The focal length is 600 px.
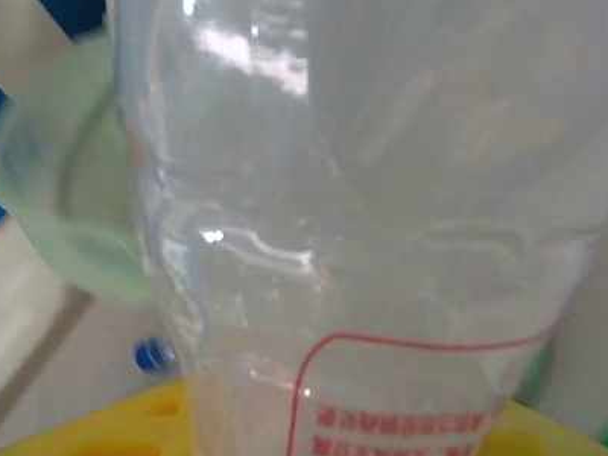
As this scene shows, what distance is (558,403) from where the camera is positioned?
0.421 metres

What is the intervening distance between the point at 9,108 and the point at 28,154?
0.111 ft

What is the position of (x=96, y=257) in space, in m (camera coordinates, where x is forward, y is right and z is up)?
(0.266, -0.093, -0.013)

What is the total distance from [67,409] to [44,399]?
44 millimetres

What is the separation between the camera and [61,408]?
636 millimetres

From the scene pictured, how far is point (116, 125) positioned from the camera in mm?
392

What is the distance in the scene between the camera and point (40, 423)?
24.97 inches

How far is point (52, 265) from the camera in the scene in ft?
0.968

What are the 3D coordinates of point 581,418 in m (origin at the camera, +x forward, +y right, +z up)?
(0.410, 0.186, -0.128)

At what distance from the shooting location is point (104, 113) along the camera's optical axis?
1.278 feet

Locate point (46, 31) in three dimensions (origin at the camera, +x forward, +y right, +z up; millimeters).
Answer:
(696, -309, 236)

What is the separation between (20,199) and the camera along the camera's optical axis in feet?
0.998

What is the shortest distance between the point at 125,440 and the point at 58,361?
2.229 ft

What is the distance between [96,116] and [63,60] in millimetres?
42

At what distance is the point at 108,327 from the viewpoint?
0.688m

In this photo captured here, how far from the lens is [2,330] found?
71.1cm
